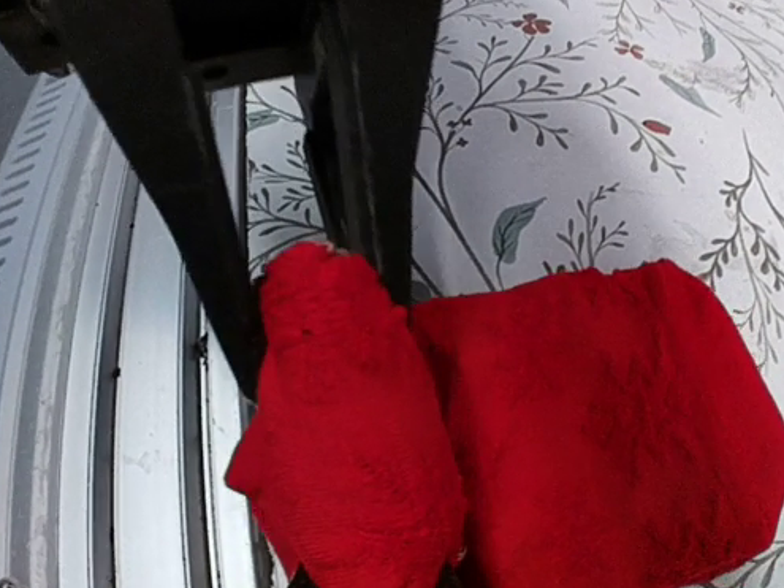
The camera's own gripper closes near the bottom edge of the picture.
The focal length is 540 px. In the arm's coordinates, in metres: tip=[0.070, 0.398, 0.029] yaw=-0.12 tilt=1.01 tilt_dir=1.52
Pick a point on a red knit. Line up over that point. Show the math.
Red knit: at (616, 435)
Spot straight below the gripper: (387, 581)
Offset right in the picture ~ 0.054 m
Offset up in the picture ~ 0.026 m
Picture right, in the arm's axes = (cos(yaw), sin(yaw)) = (cos(-0.12), sin(-0.12)) = (0.993, -0.120)
Picture up, in the arm's axes = (-sin(yaw), cos(yaw)) = (0.120, 0.993)
Move = offset right * picture right + offset up * picture up = 0.054 * (0.993, -0.120) + 0.026 * (0.120, 0.993) = (0.057, 0.019) m
Goal = tip + move = (0.070, 0.398) + (0.057, 0.019) = (0.127, 0.417) m
Distance to move = sqrt(0.057**2 + 0.019**2) = 0.060 m
Lined up already (within 0.02 m)? 0.060 >= 0.02, so no
